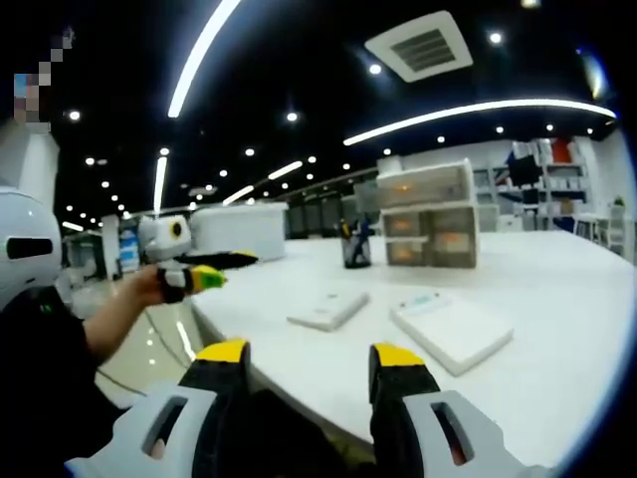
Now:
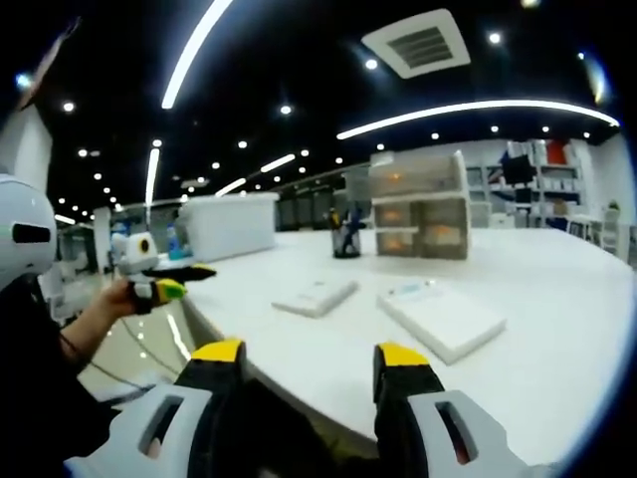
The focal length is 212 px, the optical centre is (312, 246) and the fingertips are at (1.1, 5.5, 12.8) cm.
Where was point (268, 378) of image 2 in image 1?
[282, 391]
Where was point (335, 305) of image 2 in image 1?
[348, 319]
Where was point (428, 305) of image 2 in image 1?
[439, 316]
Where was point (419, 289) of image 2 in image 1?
[430, 300]
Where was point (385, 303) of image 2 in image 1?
[397, 316]
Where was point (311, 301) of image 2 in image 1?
[324, 314]
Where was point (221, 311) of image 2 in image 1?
[236, 323]
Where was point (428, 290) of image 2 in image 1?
[438, 301]
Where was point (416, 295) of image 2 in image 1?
[427, 306]
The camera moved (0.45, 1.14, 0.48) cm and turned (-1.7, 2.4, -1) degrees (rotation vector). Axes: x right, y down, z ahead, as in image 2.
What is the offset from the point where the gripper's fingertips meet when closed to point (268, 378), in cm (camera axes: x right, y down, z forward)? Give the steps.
In image 1: (282, 391)
Lens distortion: too large to triangulate
Estimated depth ≈ 14.8 cm
Right of the camera ≈ -3.7 cm
Down from the camera ≈ 11.0 cm
From the fingertips = (right, down, depth) - fingertips = (-3.7, 11.0, 14.8) - (1.1, 5.5, 12.8) = (-4.8, 5.5, 2.0) cm
If I closed now, would that point be between the fingertips? no
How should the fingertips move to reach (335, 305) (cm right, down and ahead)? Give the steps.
In image 1: (348, 319)
Lens distortion: small
With the camera's turn undone = (348, 319) rotated by (1.7, -2.4, 1) degrees = (337, 312)
Shift in y = 312 - 305 = 7 px, too small to triangulate
Estimated depth ≈ 27.2 cm
Right of the camera ≈ 3.1 cm
Down from the camera ≈ 8.0 cm
From the fingertips = (right, down, depth) - fingertips = (3.1, 8.0, 27.2) - (1.1, 5.5, 12.8) = (2.0, 2.5, 14.4) cm
If I closed now, would that point be between the fingertips? no
